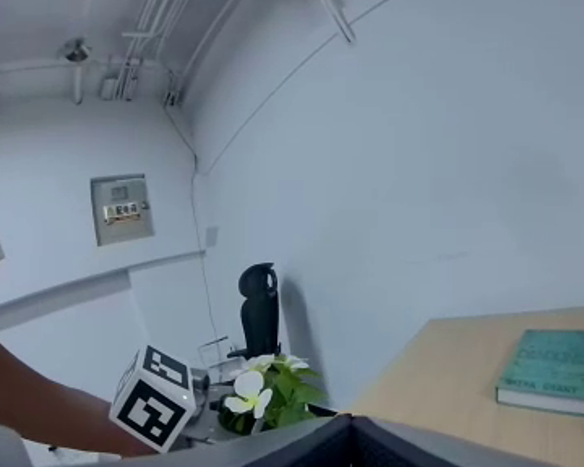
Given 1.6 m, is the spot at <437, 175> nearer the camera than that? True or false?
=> True
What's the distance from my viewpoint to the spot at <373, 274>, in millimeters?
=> The camera is 1005 mm from the spot at <373, 274>.
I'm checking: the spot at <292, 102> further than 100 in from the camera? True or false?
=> False
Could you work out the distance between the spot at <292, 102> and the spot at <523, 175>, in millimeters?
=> That's roughly 1120 mm.
